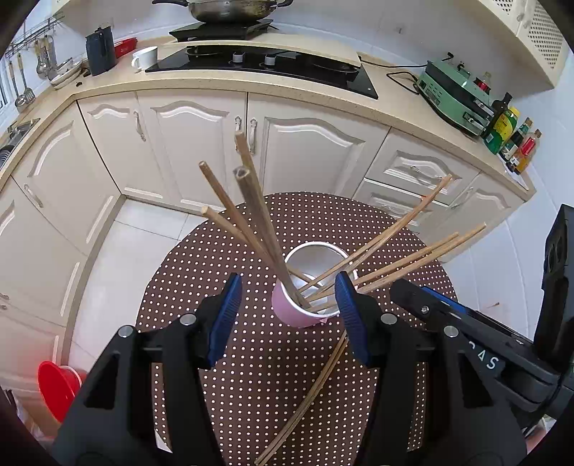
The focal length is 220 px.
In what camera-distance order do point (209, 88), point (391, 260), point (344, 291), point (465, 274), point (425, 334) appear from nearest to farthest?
point (425, 334) < point (344, 291) < point (391, 260) < point (209, 88) < point (465, 274)

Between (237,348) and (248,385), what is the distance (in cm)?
5.3

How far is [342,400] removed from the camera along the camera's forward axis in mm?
221

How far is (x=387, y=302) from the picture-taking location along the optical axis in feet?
1.014

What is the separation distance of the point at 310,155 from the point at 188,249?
0.483 metres

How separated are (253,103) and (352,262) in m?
0.503

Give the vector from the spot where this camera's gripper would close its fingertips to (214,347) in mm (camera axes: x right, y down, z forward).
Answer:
(-26, 10, -64)

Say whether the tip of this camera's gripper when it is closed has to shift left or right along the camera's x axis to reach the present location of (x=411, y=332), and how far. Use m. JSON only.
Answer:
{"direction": "right", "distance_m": 0.045}

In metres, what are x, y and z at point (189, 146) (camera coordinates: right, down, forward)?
(-0.345, -0.266, 0.692)

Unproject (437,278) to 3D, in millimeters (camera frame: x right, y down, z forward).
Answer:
(285, 109, 343)

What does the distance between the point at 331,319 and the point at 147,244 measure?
41.61 inches

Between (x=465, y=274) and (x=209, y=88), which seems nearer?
(x=209, y=88)

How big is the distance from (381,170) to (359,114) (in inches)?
8.70

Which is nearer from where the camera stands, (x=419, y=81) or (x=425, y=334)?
(x=425, y=334)

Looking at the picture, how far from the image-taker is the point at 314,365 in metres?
0.249

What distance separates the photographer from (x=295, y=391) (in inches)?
8.83

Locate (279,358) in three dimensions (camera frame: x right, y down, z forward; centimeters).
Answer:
(-1.1, 17.9, 24.9)

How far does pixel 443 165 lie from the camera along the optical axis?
0.573 metres

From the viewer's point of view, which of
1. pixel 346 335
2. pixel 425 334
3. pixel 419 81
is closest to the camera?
pixel 425 334

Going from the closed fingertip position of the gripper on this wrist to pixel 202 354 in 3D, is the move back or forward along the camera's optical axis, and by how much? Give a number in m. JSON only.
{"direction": "back", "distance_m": 0.069}

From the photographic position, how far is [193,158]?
741 millimetres

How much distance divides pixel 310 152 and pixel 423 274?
469 millimetres

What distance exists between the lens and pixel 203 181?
853 mm

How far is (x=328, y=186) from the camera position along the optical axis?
0.766 meters

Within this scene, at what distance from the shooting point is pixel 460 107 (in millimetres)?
493

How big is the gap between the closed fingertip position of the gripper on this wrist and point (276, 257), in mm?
26

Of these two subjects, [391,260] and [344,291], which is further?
[391,260]
